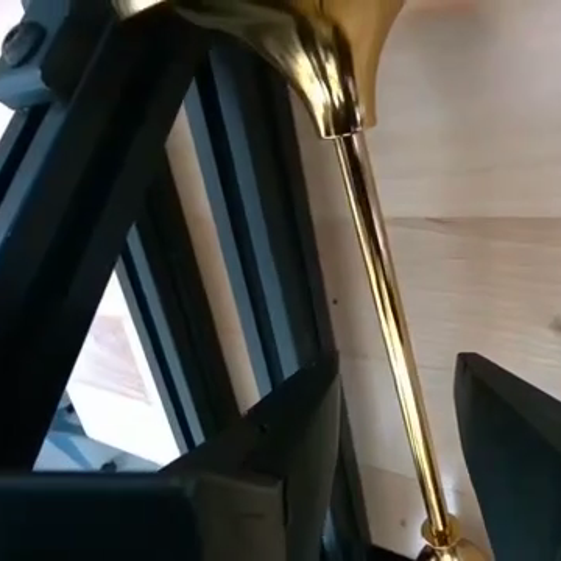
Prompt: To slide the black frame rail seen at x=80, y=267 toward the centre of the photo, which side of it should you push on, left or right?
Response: left

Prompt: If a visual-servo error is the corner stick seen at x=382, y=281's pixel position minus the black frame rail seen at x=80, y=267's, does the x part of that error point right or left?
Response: right

